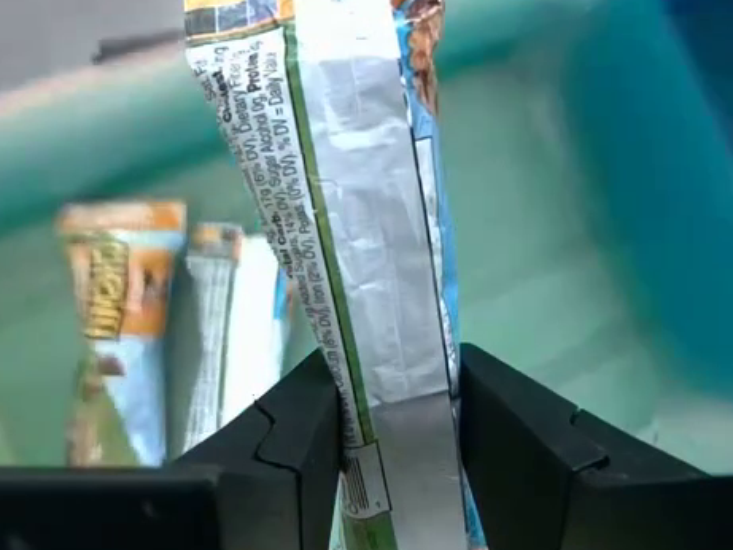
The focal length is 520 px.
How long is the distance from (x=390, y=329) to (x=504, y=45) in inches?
7.53

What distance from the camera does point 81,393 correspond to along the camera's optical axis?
16.5 centimetres

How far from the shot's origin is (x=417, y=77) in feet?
0.248

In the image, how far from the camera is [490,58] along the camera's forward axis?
233 mm

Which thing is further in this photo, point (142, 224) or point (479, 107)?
point (479, 107)

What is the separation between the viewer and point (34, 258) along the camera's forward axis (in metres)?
0.188

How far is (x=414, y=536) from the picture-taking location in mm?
93

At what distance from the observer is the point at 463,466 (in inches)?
3.73

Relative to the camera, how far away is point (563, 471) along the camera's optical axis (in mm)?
61

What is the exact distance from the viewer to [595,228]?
236 mm

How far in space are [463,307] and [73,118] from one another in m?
0.163

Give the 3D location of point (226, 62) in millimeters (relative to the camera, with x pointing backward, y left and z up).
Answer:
(-73, 20, 30)

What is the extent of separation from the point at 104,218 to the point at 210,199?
0.040 m

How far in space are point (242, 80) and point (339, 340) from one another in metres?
0.041

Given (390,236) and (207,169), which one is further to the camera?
(207,169)

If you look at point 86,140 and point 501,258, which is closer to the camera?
point 86,140

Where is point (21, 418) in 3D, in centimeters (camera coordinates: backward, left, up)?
(-17.9, 12.2, -5.1)
